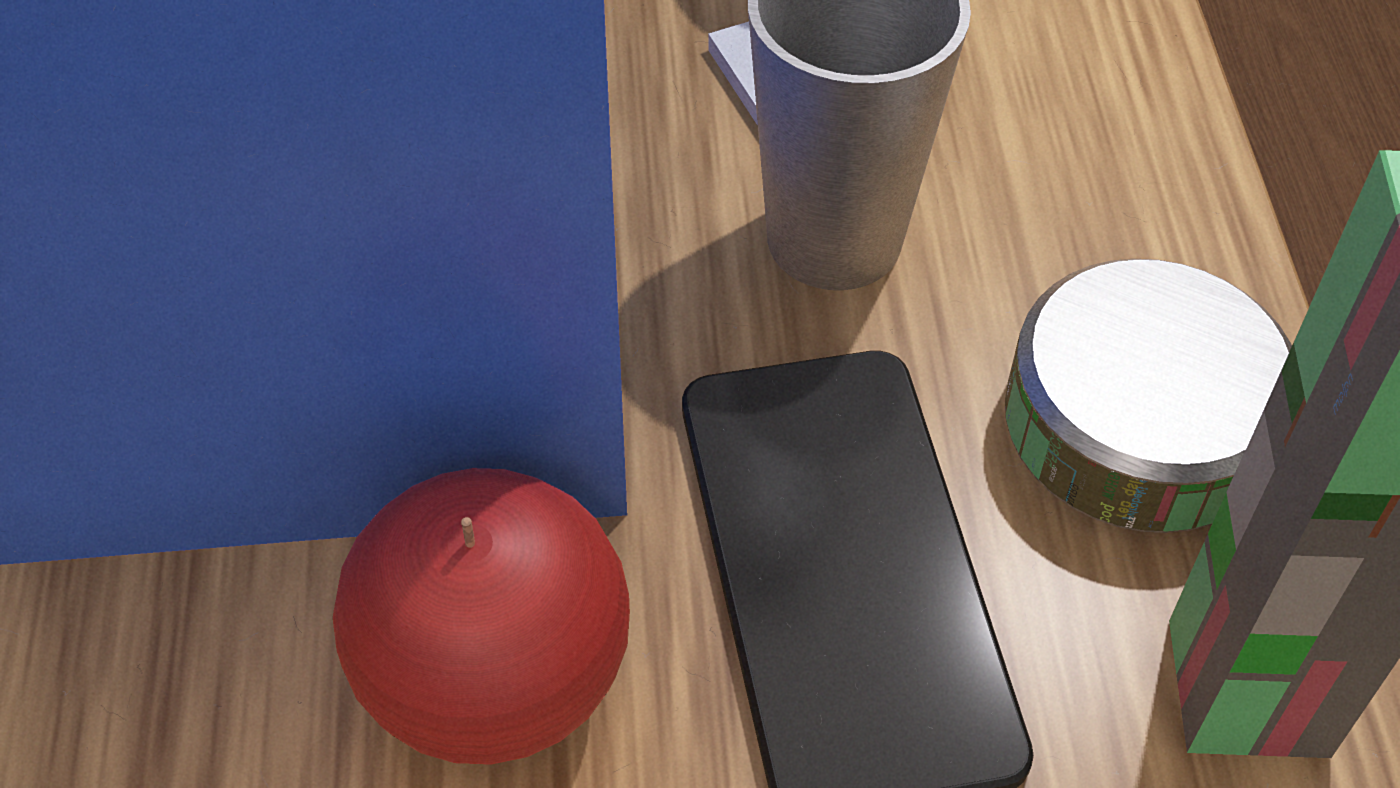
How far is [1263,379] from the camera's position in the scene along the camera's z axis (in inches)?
20.84

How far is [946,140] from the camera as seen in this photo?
636 mm

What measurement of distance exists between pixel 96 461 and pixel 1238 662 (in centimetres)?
31.0

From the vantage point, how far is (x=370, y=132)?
402 millimetres

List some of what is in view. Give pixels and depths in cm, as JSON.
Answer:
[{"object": "can", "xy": [1141, 390], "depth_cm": 52.7}, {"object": "cup", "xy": [848, 126], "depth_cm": 52.2}]

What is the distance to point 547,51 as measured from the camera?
388mm

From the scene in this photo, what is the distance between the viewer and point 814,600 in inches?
20.24

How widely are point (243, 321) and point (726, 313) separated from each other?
0.608 feet

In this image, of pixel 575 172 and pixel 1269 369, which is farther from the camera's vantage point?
pixel 1269 369

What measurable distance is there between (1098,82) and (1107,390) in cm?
17.3

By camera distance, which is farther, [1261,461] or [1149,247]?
[1149,247]

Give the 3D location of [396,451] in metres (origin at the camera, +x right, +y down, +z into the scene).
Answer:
(-0.086, 0.016, 0.502)

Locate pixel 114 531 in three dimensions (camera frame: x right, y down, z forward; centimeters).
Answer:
(-17.1, 4.0, 52.0)

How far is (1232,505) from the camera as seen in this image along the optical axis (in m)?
0.459

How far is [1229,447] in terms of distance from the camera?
1.689 ft

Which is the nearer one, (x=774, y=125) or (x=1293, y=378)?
(x=1293, y=378)

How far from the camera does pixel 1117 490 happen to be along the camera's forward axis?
0.521 metres

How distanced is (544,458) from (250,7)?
18.0cm
